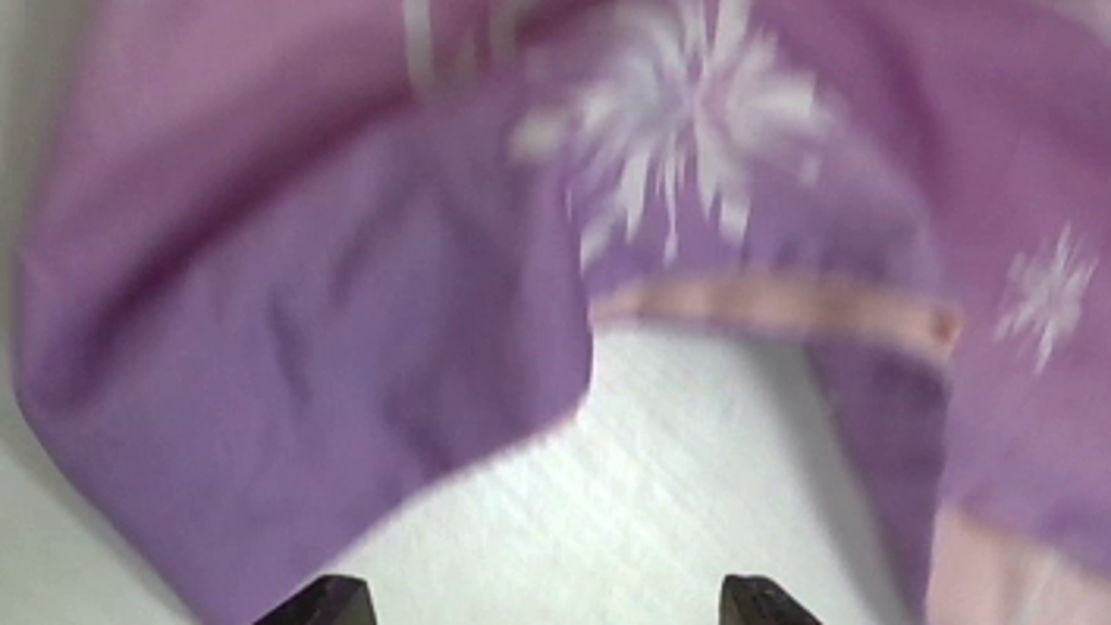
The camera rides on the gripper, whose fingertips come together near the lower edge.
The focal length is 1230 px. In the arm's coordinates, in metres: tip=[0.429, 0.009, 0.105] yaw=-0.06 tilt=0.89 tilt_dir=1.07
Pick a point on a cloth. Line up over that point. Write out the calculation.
Cloth: pixel (965, 39)
Where the gripper would land: (331, 507)
Offset right in the picture ≈ 0.146 m
Offset up in the picture ≈ 0.098 m
Picture right, in the arm's axes = (cos(yaw), sin(yaw)) = (cos(-0.06), sin(-0.06)) = (0.998, -0.060)
Picture up, in the arm's axes = (-sin(yaw), cos(yaw)) = (0.060, 0.998)
Move = offset right * picture right + offset up * picture up = 0.146 * (0.998, -0.060) + 0.098 * (0.060, 0.998) = (0.152, 0.089) m
Target = tip + move = (0.429, 0.009) + (0.152, 0.089) = (0.581, 0.098) m
Distance to move = sqrt(0.152^2 + 0.089^2) = 0.176 m
Lined up before the move (within 0.02 m)? 0.176 >= 0.02, so no
